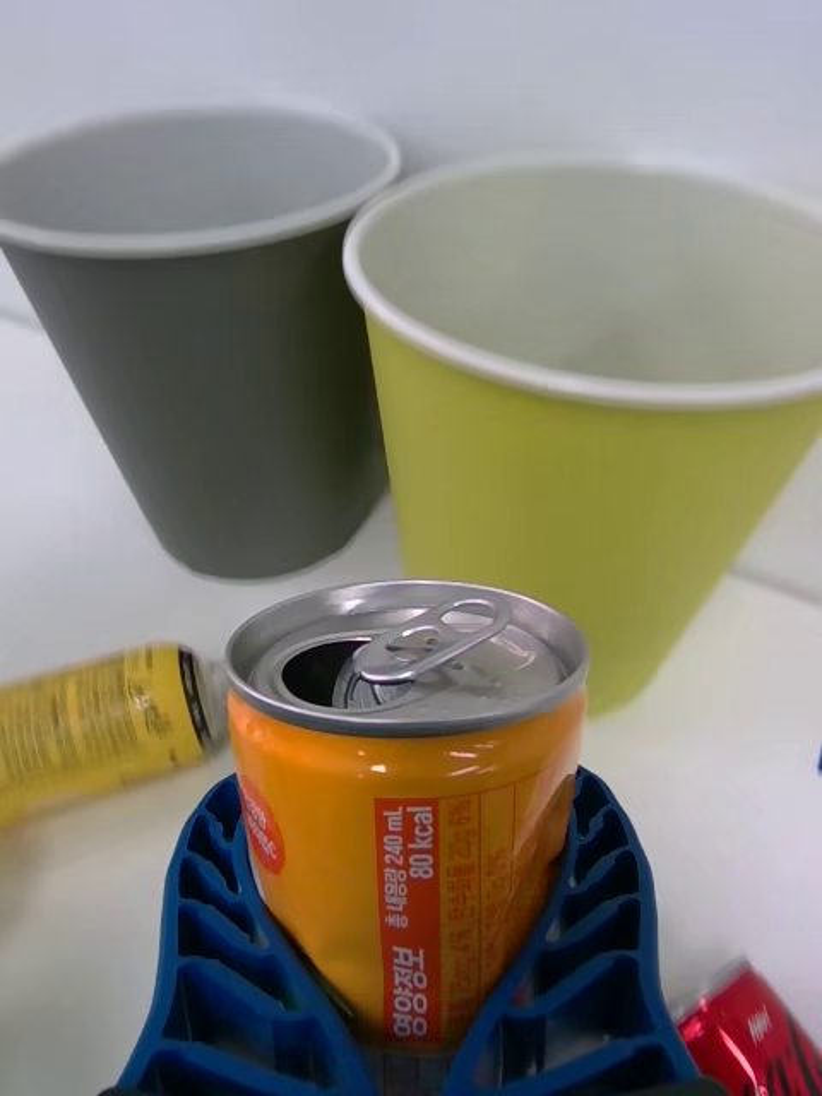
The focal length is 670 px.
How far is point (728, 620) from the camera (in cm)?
42.2
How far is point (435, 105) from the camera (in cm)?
34.9
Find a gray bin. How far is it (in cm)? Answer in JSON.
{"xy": [206, 305], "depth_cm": 28.0}
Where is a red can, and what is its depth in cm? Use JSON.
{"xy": [740, 1033], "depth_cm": 23.2}
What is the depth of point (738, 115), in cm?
28.7
